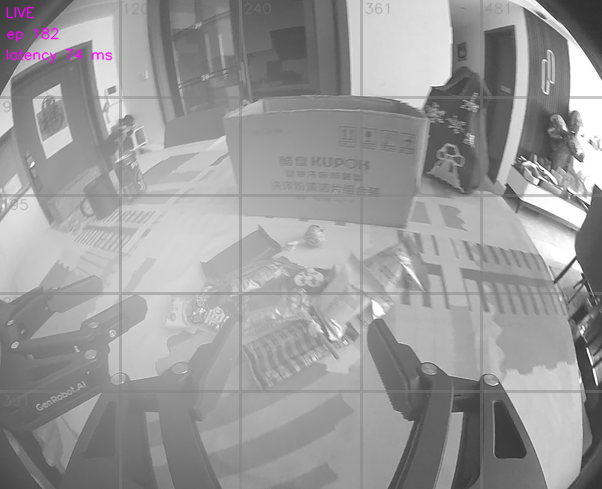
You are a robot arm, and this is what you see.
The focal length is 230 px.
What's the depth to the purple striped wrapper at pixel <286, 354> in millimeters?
The depth of the purple striped wrapper at pixel <286, 354> is 174 mm.
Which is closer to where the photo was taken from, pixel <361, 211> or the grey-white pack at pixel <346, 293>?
Looking at pixel <361, 211> and the grey-white pack at pixel <346, 293>, what sits nearer the lens is the grey-white pack at pixel <346, 293>.
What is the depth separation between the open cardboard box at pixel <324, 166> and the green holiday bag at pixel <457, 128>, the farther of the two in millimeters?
The depth gap between the open cardboard box at pixel <324, 166> and the farther green holiday bag at pixel <457, 128> is 41 mm.
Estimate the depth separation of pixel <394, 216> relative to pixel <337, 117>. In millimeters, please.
The additional distance from the camera to pixel <394, 216>, beyond pixel <337, 117>, is 76 mm.
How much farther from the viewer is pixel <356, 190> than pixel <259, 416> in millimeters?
Behind pixel <259, 416>, at a greater camera distance, sits pixel <356, 190>, by 116 mm.
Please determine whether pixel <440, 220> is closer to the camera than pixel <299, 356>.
No.
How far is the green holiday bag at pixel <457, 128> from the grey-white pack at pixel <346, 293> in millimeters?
The green holiday bag at pixel <457, 128> and the grey-white pack at pixel <346, 293> are 360 mm apart.
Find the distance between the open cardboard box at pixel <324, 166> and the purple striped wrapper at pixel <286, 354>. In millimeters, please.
The estimated distance from the purple striped wrapper at pixel <286, 354> to the open cardboard box at pixel <324, 166> is 198 mm.
